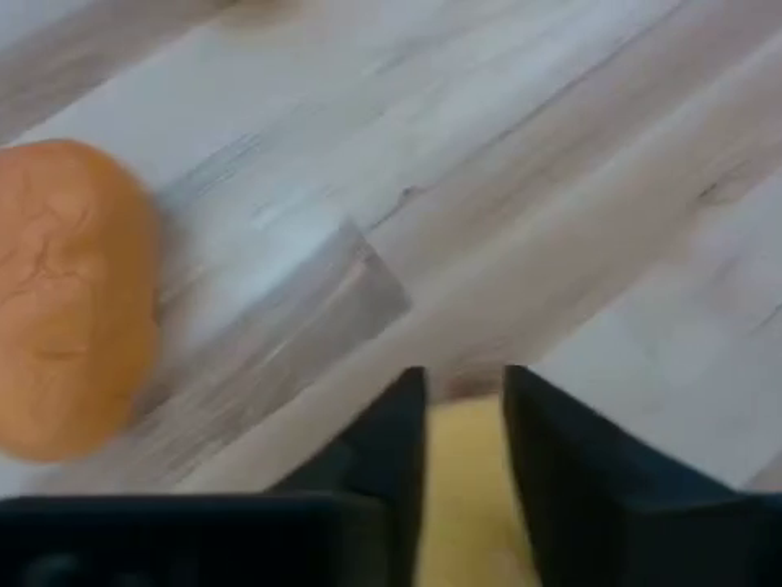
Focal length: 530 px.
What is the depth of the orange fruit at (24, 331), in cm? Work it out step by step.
Real size ≈ 8.6 cm
Endpoints: (8, 454), (51, 141)
Size in pixels = √((51 − 8)² + (454 − 141)²) = 316 px
Depth = focal length × real size / size in pixels = 530 × 8.6 / 316 = 14.4 cm
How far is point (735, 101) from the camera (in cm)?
21.6
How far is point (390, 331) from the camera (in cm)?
19.3
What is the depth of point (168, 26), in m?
0.20
